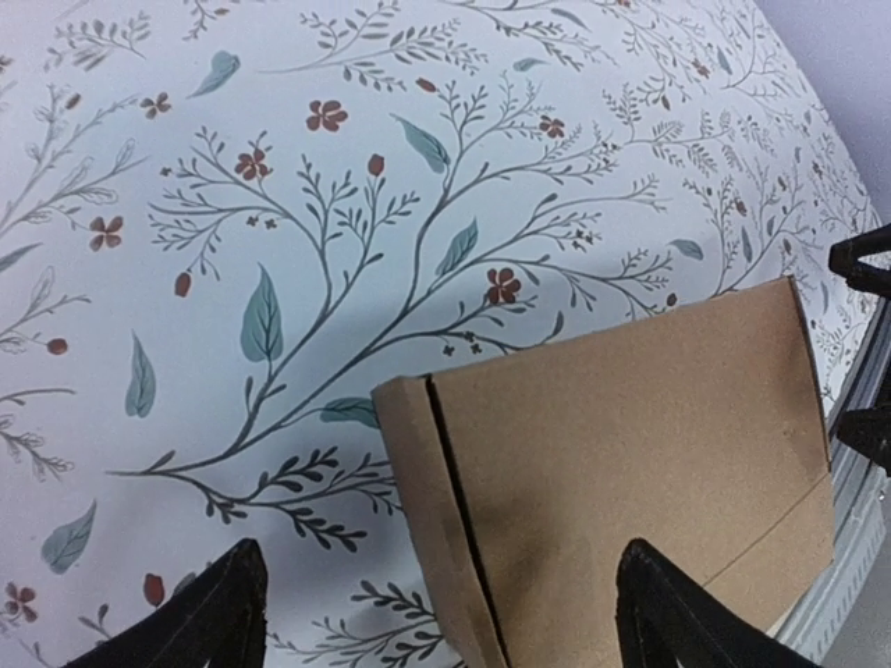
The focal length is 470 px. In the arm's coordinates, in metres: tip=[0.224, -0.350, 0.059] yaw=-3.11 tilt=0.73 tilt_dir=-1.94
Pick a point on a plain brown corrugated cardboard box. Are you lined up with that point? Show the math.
Plain brown corrugated cardboard box: pixel (670, 430)
Spot straight below the gripper: (383, 524)
Error right in the picture ≈ 0.073 m
Error up in the picture ≈ 0.030 m
Picture right, in the arm's axes = (cos(yaw), sin(yaw)) = (cos(-3.11), sin(-3.11)) = (-1.000, -0.032)
Picture up, in the arm's axes = (-sin(yaw), cos(yaw)) = (0.032, -1.000)
Move = error right × picture right + error up × picture up = 0.073 × (-1.000, -0.032) + 0.030 × (0.032, -1.000) = (-0.072, -0.032) m
Goal = tip + move = (0.224, -0.350) + (-0.072, -0.032) = (0.152, -0.382) m
Length of the move = √((-0.072)² + (-0.032)²) = 0.079 m
Lined up (within 0.02 m)? 0.079 ≥ 0.02, so no
